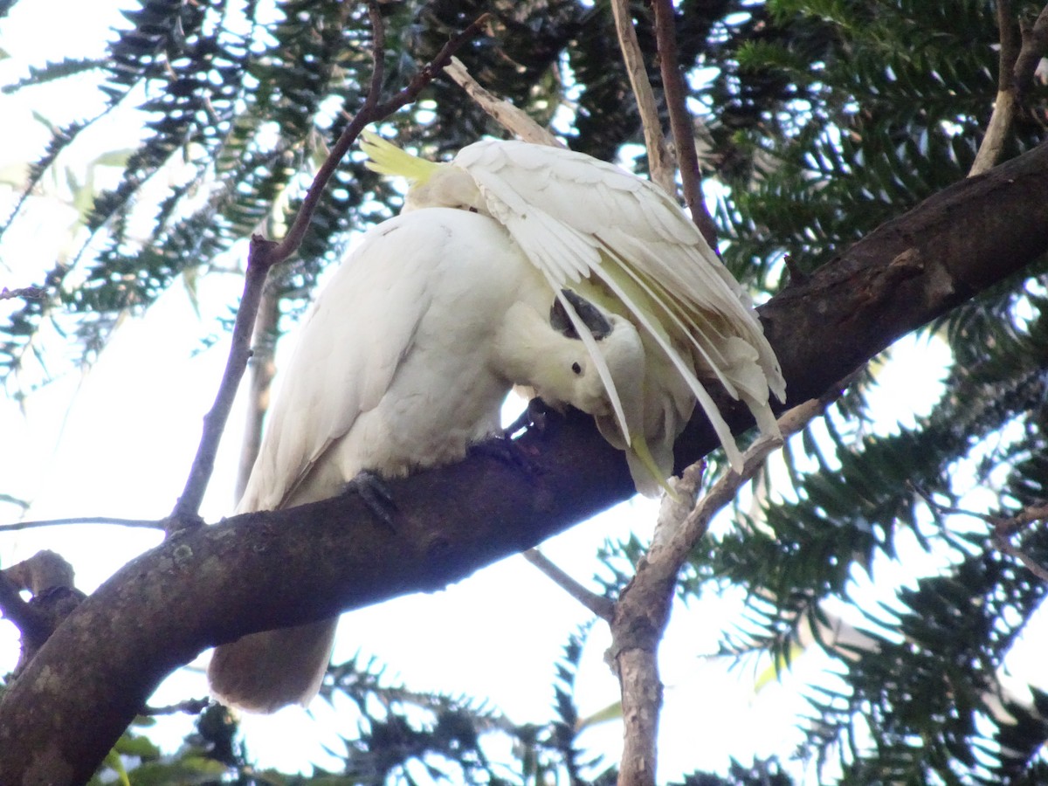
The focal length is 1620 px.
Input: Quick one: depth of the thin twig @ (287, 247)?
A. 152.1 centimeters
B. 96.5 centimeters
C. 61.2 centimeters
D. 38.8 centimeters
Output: B
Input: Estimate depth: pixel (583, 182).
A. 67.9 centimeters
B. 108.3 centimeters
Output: B
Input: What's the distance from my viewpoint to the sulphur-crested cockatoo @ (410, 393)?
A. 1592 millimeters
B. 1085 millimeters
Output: B
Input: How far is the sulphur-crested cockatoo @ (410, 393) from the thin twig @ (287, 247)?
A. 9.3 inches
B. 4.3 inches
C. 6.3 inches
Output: C
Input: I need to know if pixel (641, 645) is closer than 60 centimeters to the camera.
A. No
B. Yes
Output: A
